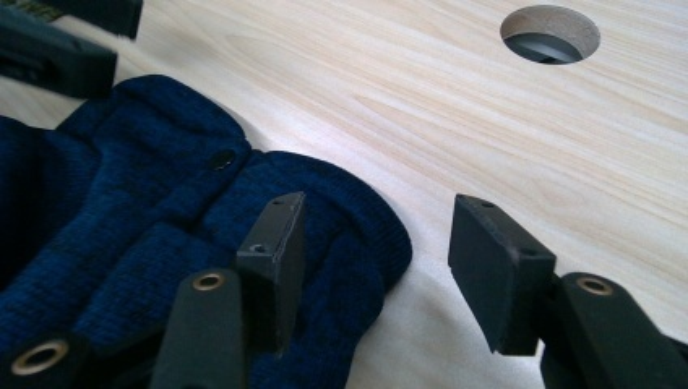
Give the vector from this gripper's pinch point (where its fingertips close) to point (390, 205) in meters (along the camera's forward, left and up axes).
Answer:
(0.040, -0.012, 0.004)

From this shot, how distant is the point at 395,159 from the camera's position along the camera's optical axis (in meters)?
0.163

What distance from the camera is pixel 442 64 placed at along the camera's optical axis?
18.7 cm

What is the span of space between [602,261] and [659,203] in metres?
0.037

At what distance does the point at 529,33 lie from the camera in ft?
0.658

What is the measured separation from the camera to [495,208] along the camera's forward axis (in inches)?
3.51

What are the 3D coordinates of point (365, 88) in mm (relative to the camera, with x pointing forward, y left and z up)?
(185, -12, 57)

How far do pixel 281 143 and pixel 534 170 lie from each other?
0.383 feet

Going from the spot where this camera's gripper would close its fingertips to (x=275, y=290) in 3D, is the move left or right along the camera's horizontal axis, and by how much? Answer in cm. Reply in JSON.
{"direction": "left", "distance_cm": 2.2}

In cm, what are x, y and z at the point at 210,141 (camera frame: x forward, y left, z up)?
(15.8, 6.0, 2.4)

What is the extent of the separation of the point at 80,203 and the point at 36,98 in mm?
126

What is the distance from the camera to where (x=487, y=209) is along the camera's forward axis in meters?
0.088

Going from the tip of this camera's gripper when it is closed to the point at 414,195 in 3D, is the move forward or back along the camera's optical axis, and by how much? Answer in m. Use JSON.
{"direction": "forward", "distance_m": 0.041}

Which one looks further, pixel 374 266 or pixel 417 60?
pixel 417 60

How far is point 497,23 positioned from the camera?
197 millimetres

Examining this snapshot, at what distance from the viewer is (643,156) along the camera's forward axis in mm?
149

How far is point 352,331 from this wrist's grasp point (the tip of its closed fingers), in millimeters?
37

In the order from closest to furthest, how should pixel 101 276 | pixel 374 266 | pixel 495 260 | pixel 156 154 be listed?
pixel 495 260 < pixel 101 276 < pixel 374 266 < pixel 156 154

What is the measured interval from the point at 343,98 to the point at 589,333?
15.4cm

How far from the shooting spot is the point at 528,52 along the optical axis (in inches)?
7.54

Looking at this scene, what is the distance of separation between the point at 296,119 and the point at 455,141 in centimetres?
7.9

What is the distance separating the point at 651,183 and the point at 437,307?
103 millimetres

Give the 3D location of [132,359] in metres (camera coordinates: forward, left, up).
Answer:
(0.060, 0.036, -0.028)

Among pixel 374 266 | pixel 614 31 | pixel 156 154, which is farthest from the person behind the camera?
pixel 614 31

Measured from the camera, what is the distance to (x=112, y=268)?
0.102 m

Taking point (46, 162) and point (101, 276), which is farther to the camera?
point (46, 162)

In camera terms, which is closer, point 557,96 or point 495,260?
point 495,260
